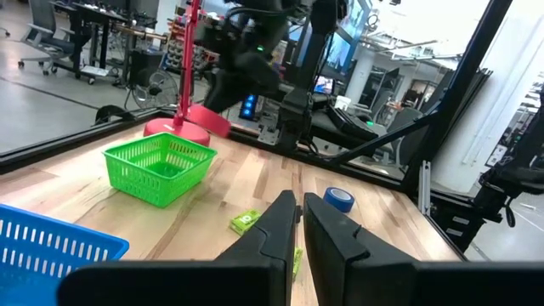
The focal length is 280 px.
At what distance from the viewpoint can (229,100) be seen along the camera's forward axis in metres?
0.418

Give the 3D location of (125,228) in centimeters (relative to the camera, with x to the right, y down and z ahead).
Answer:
(-19.5, 9.4, 35.8)

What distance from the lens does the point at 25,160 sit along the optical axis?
41.0 cm

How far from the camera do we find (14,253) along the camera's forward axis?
10.05 inches

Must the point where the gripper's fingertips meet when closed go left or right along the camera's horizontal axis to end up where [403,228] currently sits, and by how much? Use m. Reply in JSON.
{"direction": "right", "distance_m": 0.269}

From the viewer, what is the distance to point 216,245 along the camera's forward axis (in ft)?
1.237

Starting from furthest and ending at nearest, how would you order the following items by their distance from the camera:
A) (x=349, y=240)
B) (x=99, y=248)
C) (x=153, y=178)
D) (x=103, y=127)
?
(x=103, y=127)
(x=153, y=178)
(x=99, y=248)
(x=349, y=240)

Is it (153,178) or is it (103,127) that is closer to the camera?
(153,178)

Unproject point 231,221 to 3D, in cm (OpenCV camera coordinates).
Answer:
(-6.5, 9.9, 41.9)

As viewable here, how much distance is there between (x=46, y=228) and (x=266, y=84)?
0.954 ft

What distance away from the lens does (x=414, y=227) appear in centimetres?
61.3

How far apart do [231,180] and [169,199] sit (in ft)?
0.528

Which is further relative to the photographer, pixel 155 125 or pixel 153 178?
pixel 155 125

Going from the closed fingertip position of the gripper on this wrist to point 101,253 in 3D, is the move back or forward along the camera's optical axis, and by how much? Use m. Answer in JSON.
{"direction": "forward", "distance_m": 0.146}

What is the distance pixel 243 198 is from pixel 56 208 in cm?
27.6

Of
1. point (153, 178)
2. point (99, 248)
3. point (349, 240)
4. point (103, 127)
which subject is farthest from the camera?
point (103, 127)

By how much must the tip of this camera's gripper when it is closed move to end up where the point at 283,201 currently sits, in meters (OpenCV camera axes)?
(-0.007, -0.004, -0.014)

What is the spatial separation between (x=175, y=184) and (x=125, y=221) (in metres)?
0.084

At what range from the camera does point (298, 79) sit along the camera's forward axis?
2.324 ft

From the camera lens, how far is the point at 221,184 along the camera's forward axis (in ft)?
1.761

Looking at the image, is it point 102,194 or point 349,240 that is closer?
point 349,240

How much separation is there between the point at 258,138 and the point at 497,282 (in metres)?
0.783

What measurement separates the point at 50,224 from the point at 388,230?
550 mm

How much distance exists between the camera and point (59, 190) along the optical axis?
38.4 cm

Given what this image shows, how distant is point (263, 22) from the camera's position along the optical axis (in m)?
0.396

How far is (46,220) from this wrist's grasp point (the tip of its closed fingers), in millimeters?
268

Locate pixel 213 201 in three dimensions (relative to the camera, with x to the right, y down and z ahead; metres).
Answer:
(-0.103, 0.077, 0.468)
